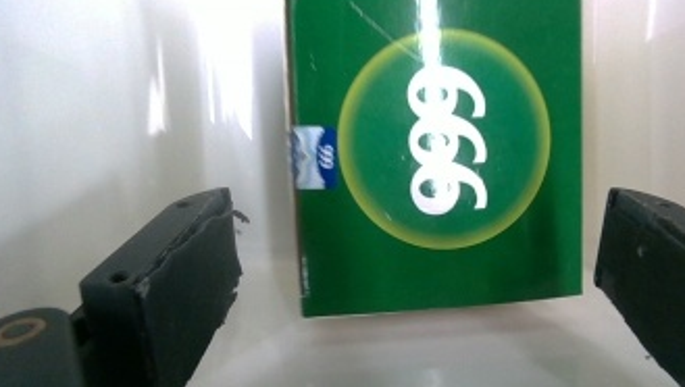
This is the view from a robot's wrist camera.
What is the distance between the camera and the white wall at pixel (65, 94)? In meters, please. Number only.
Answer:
0.183
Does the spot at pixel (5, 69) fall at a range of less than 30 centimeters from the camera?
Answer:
Yes.
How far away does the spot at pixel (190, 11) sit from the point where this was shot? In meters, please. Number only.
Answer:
0.180
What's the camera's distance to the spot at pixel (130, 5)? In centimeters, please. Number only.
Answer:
17.9
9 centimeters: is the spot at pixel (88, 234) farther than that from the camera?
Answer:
Yes.
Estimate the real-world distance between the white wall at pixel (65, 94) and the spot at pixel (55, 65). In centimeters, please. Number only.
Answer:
1.1
